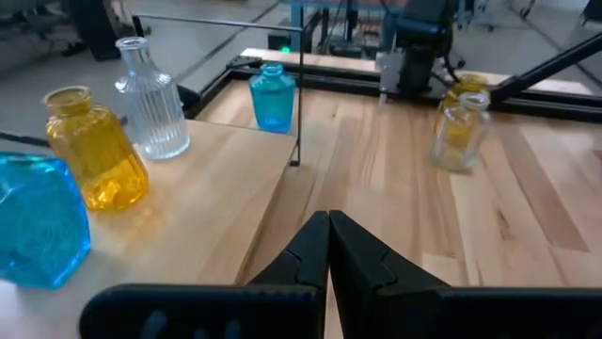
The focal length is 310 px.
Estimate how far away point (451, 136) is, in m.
0.401
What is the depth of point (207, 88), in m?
0.567
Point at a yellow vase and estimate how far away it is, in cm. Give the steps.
Pixel: (88, 140)
Endpoints: (60, 88), (124, 207)
Apparent span = sqrt((124 - 60)**2 + (207 - 88)**2) = 135 px
True span ~ 11.6 cm
Distance from the camera = focal length * true span / apparent span = 310 * 11.6 / 135 = 26.6 cm
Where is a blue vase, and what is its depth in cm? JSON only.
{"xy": [44, 230], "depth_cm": 19.9}
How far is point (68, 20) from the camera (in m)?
3.217
